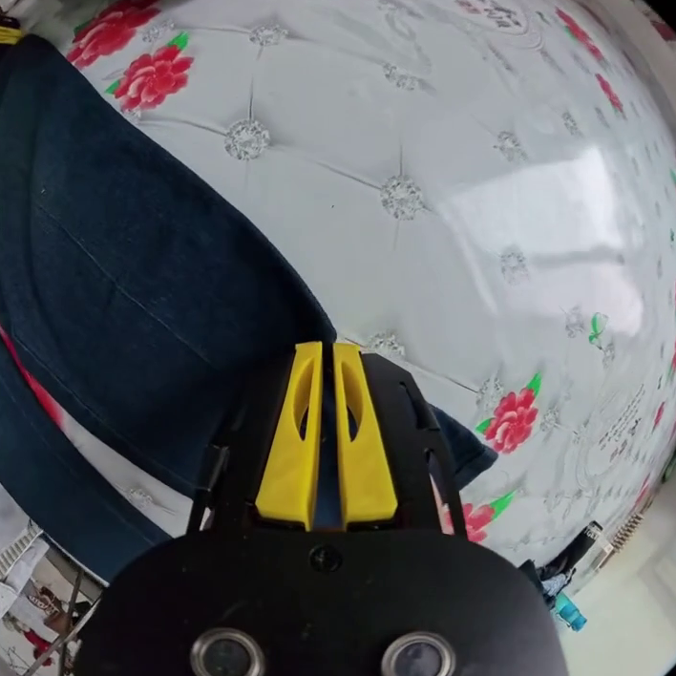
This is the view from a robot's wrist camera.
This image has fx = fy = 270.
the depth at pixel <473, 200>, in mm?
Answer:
The camera is 189 mm from pixel <473, 200>.
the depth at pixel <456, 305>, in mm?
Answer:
The camera is 204 mm from pixel <456, 305>.
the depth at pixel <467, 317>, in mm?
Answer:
The camera is 208 mm from pixel <467, 317>.
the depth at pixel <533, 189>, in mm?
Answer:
The camera is 195 mm from pixel <533, 189>.
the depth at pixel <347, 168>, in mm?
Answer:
The camera is 171 mm from pixel <347, 168>.
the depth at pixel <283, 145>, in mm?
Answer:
The camera is 160 mm from pixel <283, 145>.
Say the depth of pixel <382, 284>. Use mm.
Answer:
191 mm from the camera.
